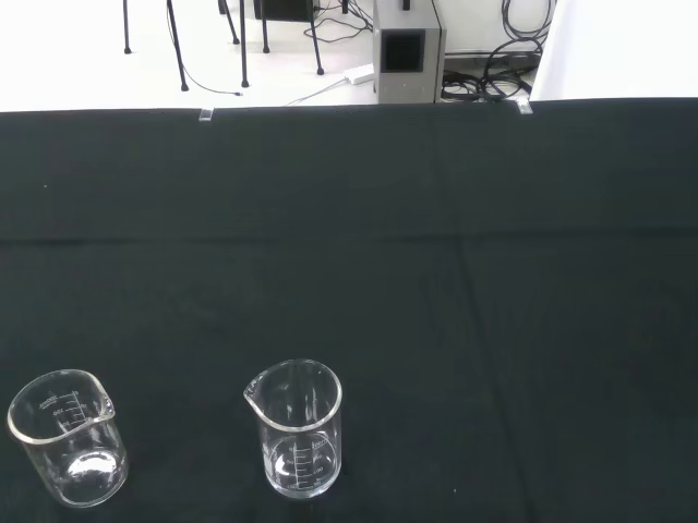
From this vantage point, how far off is the grey box near 407,50? Give it in m. A rough figure will do.
Answer: 2.2 m.
In terms of depth, which comes first from the camera: the spot at 515,125 or the spot at 23,25?
Answer: The spot at 515,125.
Give me the depth of the spot at 271,214. Give it in m. A rough figure will do.
Answer: 0.8 m.
depth of the spot at 345,43
Give it in m. A rough figure will do.
Answer: 3.0 m.
Estimate depth: the spot at 385,231. Give it in m. A rough figure will do.
Answer: 0.8 m.
